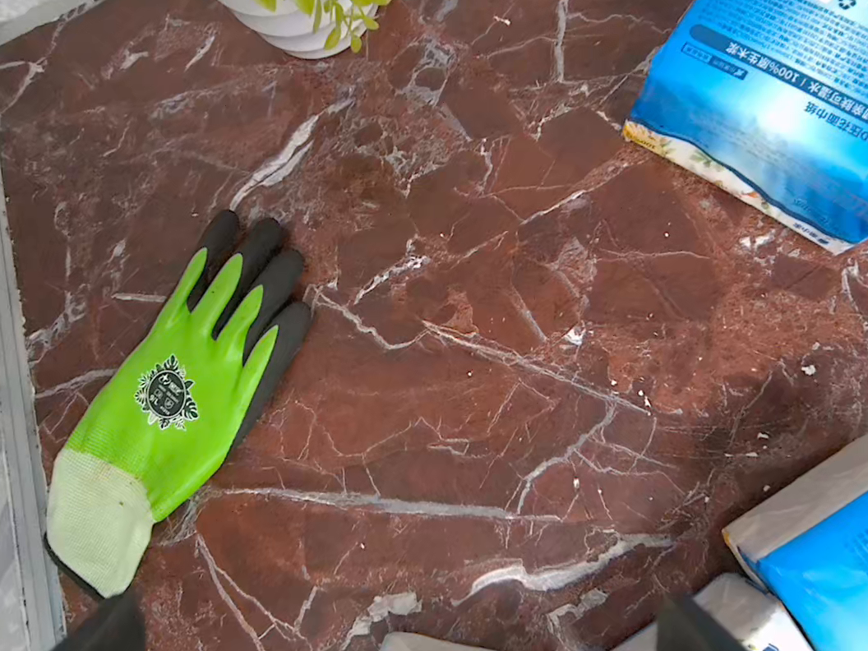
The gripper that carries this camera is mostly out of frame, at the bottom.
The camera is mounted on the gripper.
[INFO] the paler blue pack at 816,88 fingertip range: 29cm
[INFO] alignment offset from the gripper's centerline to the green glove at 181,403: left by 14cm / down by 12cm
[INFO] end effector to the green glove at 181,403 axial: 23cm
